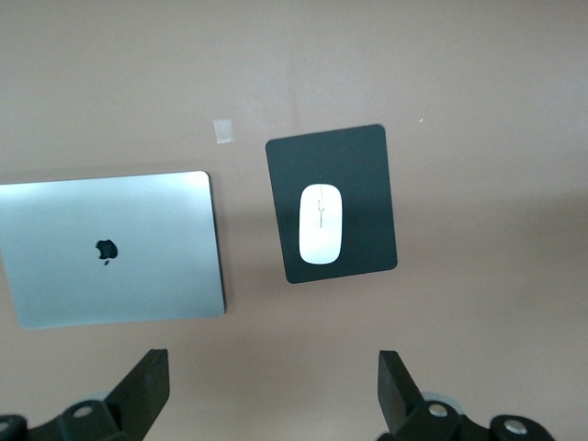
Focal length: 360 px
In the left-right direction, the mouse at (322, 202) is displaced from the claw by 4cm right.
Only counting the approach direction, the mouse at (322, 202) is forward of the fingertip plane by 33cm.
